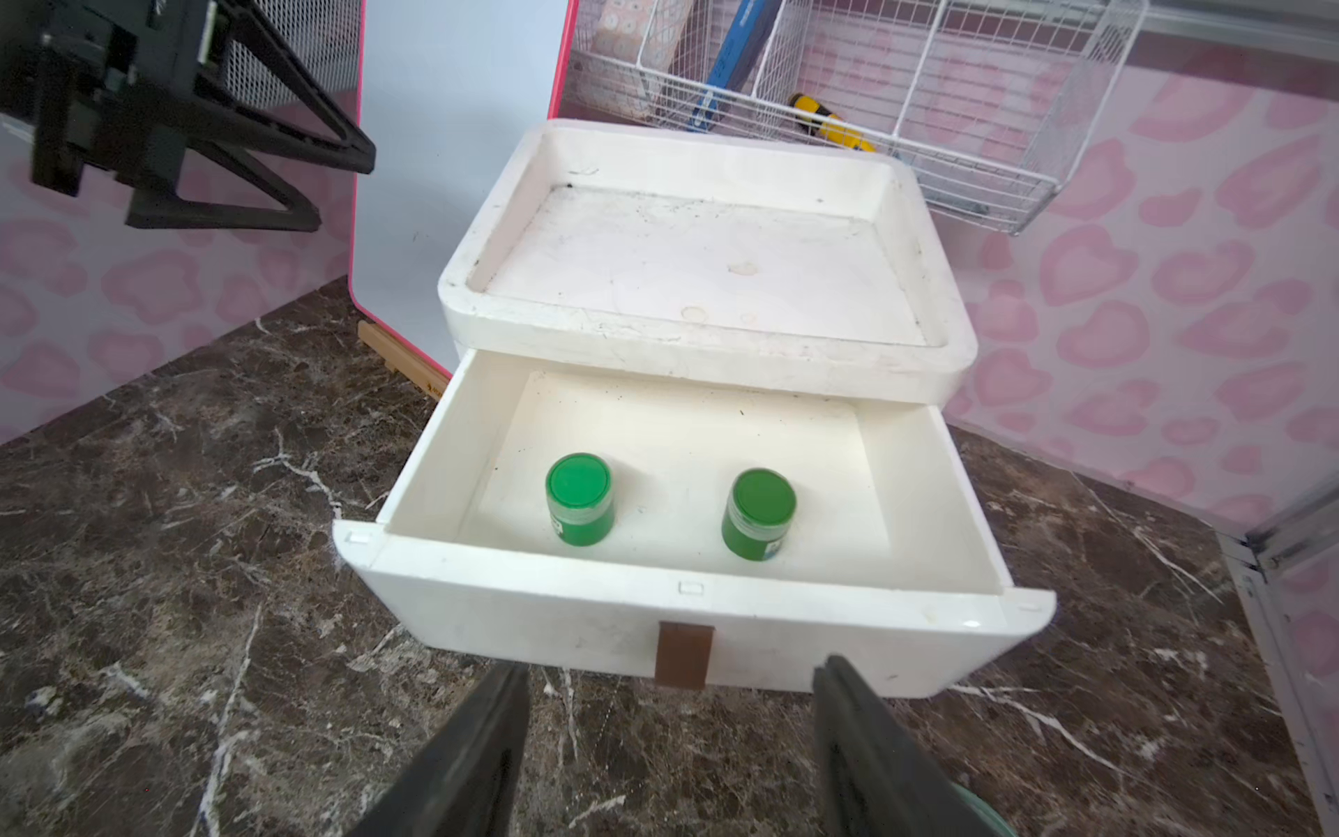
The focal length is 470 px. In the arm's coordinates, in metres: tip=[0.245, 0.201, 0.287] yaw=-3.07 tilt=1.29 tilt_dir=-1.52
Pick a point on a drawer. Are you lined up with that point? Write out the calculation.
Drawer: pixel (467, 521)
Where the gripper would land if lowered straight down: below the picture
Error right in the picture ≈ -0.097 m
Error up in the picture ≈ 0.110 m
Picture right, in the arm's axes = (cos(yaw), sin(yaw)) = (cos(-3.07), sin(-3.07)) = (-0.997, -0.072)
Picture up, in the arm's axes = (-sin(yaw), cos(yaw)) = (0.072, -0.997)
Move = error right * picture right + error up * picture up = -0.097 * (-0.997, -0.072) + 0.110 * (0.072, -0.997) = (0.105, -0.103) m
New position = tip + move = (0.245, 0.201) + (0.105, -0.103) = (0.350, 0.098) m
Length of the move = sqrt(0.105^2 + (-0.103)^2) = 0.147 m
Lined up (within 0.02 m)? 0.147 >= 0.02, so no
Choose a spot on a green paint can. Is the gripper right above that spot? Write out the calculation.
Green paint can: pixel (579, 483)
Where the gripper would land if lowered straight down: below the picture
Error right in the picture ≈ -0.039 m
Error up in the picture ≈ 0.115 m
Picture right, in the arm's axes = (cos(yaw), sin(yaw)) = (cos(-3.07), sin(-3.07)) = (-0.997, -0.072)
Picture up, in the arm's axes = (-sin(yaw), cos(yaw)) = (0.072, -0.997)
Move = error right * picture right + error up * picture up = -0.039 * (-0.997, -0.072) + 0.115 * (0.072, -0.997) = (0.047, -0.112) m
New position = tip + move = (0.245, 0.201) + (0.047, -0.112) = (0.292, 0.089) m
Length of the move = sqrt(0.047^2 + (-0.112)^2) = 0.121 m
Lined up (within 0.02 m)? 0.121 >= 0.02, so no
